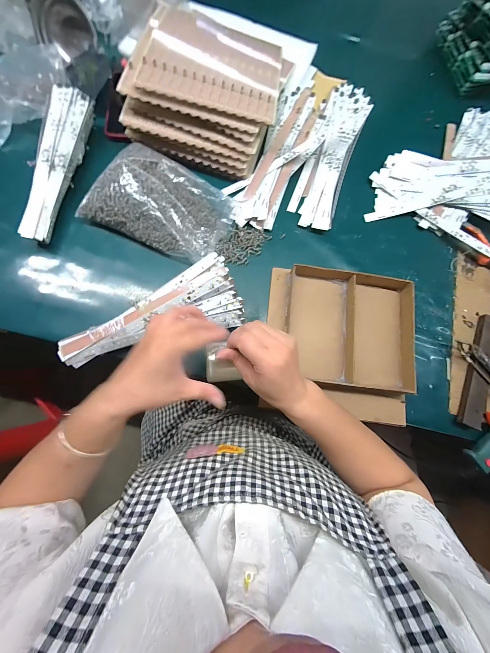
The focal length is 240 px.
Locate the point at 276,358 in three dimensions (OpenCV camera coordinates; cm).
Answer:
(3.4, 3.6, 26.3)

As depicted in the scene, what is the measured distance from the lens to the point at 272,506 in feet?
0.683

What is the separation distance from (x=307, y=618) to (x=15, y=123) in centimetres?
83.3

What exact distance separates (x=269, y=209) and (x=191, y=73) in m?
0.263

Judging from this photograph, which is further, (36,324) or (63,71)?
(63,71)

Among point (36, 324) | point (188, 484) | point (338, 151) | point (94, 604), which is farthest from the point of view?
point (338, 151)

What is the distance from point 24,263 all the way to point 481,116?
3.229ft

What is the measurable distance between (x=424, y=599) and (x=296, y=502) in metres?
0.098

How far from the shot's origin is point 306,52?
0.528 meters

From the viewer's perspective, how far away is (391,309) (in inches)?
17.98

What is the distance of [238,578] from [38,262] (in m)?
0.539

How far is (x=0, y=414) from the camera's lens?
0.995 metres

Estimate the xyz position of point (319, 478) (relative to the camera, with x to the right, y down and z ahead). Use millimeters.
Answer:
(80, 165, 258)

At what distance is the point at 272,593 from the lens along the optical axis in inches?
6.64

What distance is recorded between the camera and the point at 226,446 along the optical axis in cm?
30.4

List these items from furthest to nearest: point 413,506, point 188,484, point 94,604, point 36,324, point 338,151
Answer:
point 338,151 > point 36,324 > point 413,506 > point 188,484 > point 94,604

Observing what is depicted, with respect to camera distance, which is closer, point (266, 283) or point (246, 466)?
point (246, 466)

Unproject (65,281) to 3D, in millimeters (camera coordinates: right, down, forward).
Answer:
(-322, -81, 428)

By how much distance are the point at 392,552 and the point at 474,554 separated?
4.008 feet

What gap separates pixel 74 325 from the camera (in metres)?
0.412

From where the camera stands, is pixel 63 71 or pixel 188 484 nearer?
pixel 188 484

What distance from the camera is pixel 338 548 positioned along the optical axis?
0.197m

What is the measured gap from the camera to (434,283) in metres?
0.475
